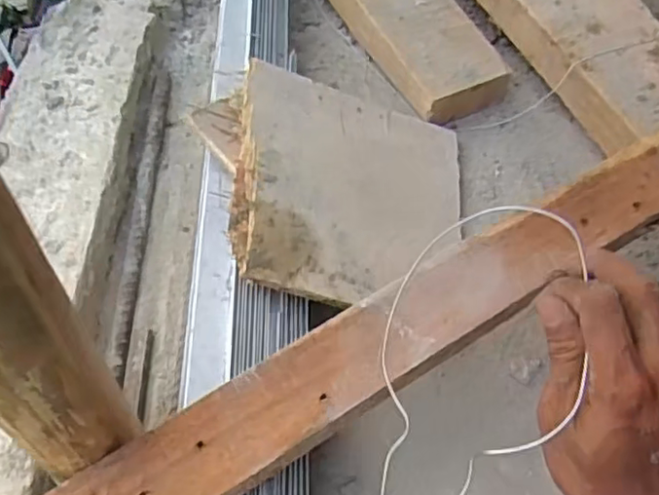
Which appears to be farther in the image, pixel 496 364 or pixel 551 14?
pixel 551 14

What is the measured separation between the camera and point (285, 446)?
0.422 metres

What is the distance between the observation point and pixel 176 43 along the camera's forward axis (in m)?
0.841

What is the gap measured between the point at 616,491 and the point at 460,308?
183 millimetres

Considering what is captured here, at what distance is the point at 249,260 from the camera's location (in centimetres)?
53.0

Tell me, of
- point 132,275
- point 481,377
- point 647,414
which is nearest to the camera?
point 647,414

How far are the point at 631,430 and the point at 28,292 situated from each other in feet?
0.944

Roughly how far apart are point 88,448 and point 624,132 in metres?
0.559

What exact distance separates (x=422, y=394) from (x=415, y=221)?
170mm

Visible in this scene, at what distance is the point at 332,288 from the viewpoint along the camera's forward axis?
21.66 inches

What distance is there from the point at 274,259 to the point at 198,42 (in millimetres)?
440

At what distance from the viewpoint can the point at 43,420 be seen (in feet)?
1.145

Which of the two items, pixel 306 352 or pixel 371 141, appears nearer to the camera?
pixel 306 352

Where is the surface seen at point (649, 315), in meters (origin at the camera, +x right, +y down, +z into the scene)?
(0.159, 0.034, 0.315)

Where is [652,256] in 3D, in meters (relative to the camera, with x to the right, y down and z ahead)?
(0.324, 0.009, 0.635)

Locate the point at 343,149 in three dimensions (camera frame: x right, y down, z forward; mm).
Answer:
(14, -99, 644)

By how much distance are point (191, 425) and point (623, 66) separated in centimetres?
55.5

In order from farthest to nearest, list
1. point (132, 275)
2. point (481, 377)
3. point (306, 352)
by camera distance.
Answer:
point (132, 275)
point (481, 377)
point (306, 352)

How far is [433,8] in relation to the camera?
0.761 m

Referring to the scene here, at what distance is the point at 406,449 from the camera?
21.33 inches

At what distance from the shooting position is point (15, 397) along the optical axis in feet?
1.044

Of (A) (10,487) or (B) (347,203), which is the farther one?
(B) (347,203)

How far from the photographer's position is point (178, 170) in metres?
0.725
